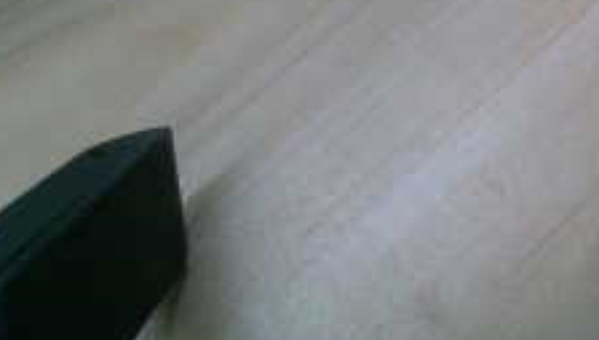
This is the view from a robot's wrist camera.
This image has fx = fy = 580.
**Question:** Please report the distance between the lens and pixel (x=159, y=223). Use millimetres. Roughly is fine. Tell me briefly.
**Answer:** Around 76 mm.

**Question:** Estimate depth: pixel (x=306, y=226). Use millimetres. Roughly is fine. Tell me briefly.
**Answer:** Somewhere near 86 mm.

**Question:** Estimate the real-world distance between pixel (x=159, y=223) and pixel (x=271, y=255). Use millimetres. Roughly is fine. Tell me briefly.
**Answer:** Roughly 17 mm.

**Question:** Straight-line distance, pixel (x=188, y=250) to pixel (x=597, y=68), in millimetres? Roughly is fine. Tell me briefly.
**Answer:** 69 mm or so.

